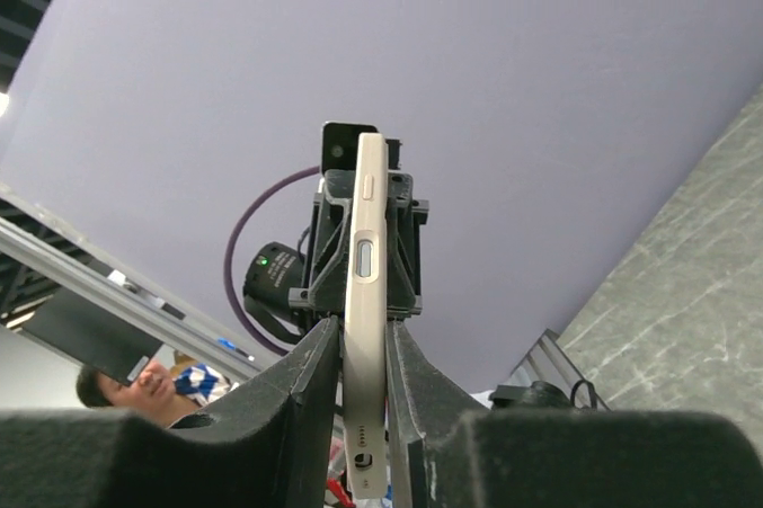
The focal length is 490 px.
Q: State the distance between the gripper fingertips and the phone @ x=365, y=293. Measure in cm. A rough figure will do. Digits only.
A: 1
